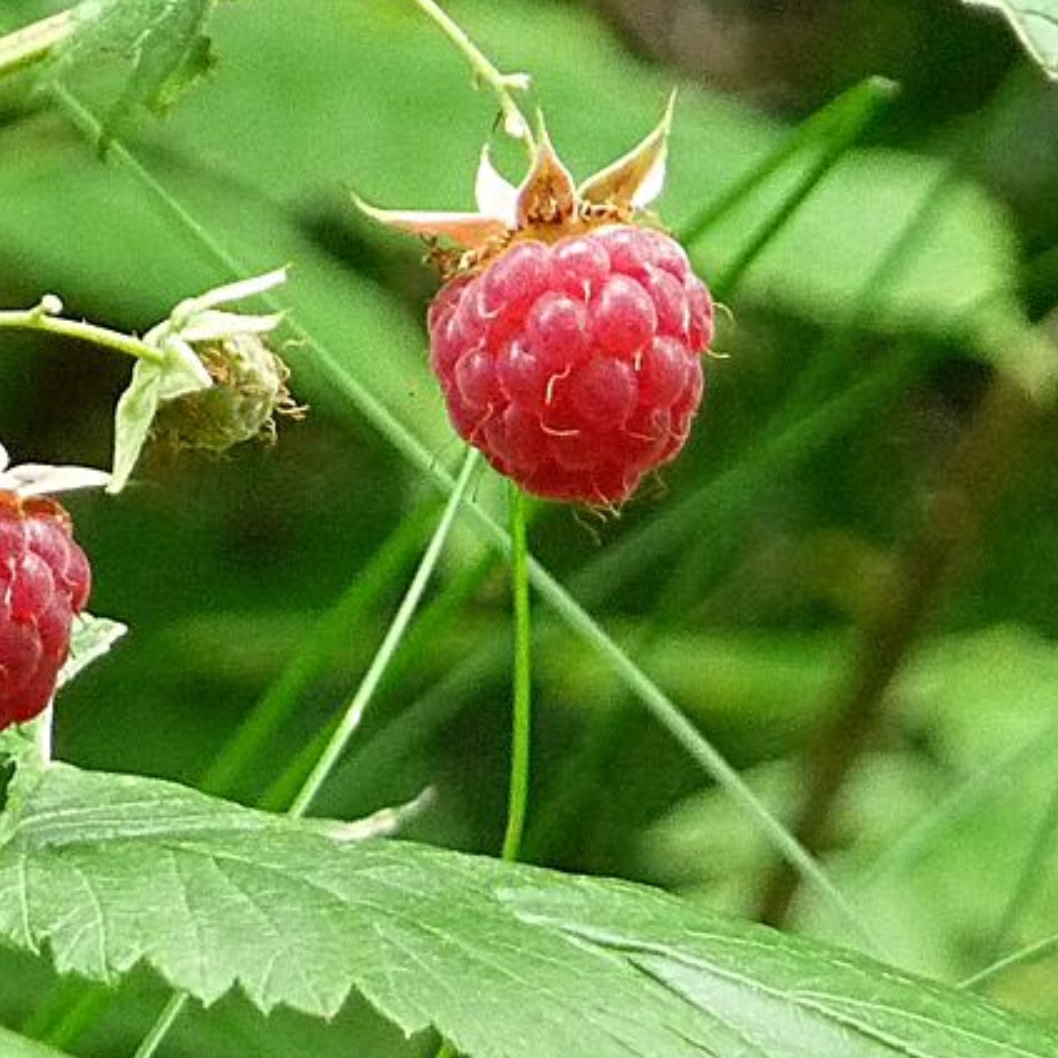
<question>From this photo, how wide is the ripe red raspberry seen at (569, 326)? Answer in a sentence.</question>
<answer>The ripe red raspberry seen at (569, 326) is approximately 0.016 m in width.</answer>
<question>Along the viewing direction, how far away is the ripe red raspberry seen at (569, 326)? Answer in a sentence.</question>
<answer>In this image, the depth of the ripe red raspberry seen at (569, 326) is roughly 0.276 m.</answer>
